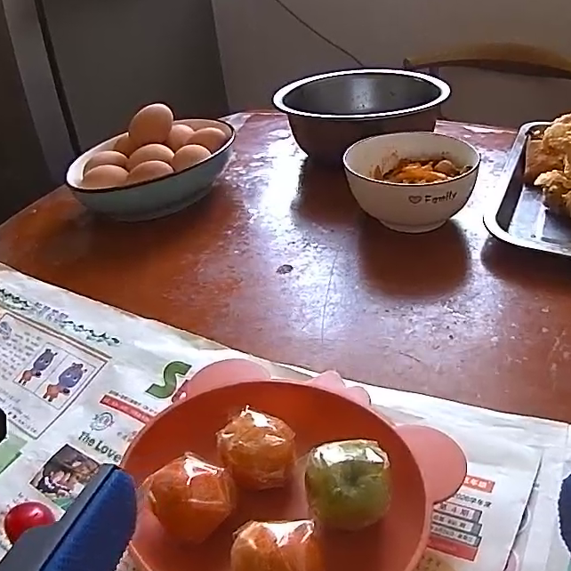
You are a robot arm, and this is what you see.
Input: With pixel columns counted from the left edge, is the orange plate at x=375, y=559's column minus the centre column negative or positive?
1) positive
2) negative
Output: 1
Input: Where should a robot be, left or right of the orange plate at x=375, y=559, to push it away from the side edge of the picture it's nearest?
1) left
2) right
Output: 2
